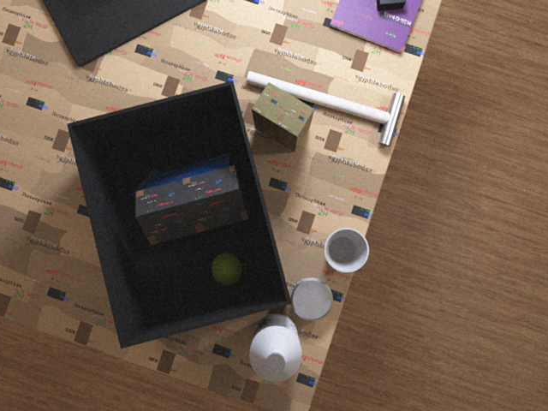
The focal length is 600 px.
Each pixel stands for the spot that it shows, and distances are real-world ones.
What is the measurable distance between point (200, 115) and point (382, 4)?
1.435 feet

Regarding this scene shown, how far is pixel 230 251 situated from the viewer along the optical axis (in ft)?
4.061

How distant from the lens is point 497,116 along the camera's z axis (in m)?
2.063

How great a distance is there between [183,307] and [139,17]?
620 mm

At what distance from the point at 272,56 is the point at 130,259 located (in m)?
0.519

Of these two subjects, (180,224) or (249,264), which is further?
(249,264)

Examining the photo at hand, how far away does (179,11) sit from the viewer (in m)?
1.268

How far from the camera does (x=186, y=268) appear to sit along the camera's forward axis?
4.054ft

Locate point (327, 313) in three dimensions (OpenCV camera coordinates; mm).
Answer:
(107, 217, 1199)

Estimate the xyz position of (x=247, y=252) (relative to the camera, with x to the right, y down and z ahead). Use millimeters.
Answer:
(-54, 97, 1237)

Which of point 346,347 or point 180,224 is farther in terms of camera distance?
point 346,347

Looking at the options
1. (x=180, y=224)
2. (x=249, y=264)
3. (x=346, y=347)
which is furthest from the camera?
(x=346, y=347)

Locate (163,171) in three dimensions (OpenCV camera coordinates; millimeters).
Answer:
(-231, -71, 1251)

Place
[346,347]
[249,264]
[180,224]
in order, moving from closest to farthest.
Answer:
1. [180,224]
2. [249,264]
3. [346,347]

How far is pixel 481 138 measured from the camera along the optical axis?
6.751ft

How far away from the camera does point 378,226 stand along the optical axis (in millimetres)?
2037

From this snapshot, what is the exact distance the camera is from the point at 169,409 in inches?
78.54

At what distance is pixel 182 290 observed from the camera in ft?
4.043

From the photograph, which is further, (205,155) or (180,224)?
(205,155)

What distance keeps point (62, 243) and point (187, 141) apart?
1.100ft

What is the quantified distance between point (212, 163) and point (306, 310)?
0.347 metres

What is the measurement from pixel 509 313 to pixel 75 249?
145.4 centimetres

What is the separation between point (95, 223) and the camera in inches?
40.59
